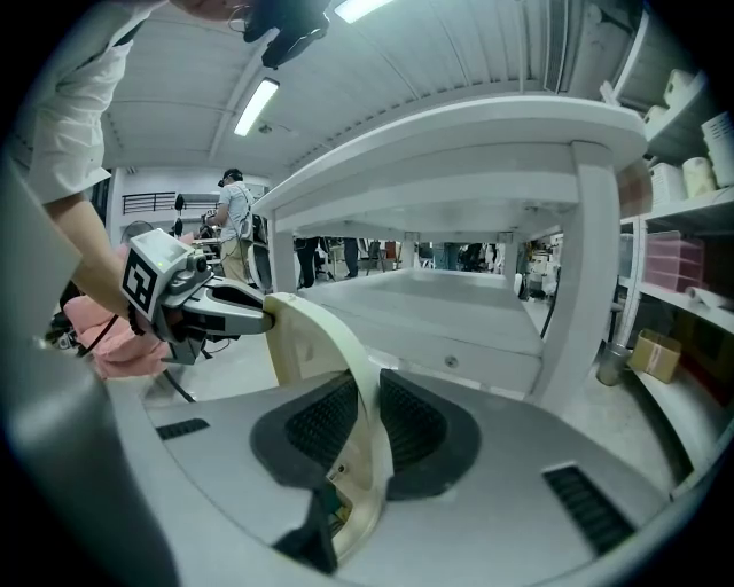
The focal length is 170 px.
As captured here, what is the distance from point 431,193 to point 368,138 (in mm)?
81

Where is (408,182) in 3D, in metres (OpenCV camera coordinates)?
(0.037, -0.103, 0.156)

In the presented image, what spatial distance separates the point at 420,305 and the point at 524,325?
16.2 cm

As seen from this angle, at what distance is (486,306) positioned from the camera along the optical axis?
10.50 inches

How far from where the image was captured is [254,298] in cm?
21.3

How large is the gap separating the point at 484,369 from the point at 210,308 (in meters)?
0.308

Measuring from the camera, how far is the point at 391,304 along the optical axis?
297 mm

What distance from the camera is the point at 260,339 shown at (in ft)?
4.221

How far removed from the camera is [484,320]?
214 mm

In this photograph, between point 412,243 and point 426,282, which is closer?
point 426,282

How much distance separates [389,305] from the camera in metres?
0.289

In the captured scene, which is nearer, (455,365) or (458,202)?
(458,202)

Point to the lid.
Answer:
(323, 343)

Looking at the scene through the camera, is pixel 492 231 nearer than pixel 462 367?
No

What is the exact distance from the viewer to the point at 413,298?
1.073ft

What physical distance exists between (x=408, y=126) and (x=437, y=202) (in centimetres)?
7.2

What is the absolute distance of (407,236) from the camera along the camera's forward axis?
0.869 metres

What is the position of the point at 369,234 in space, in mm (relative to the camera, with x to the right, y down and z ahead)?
(-6, -195, 636)
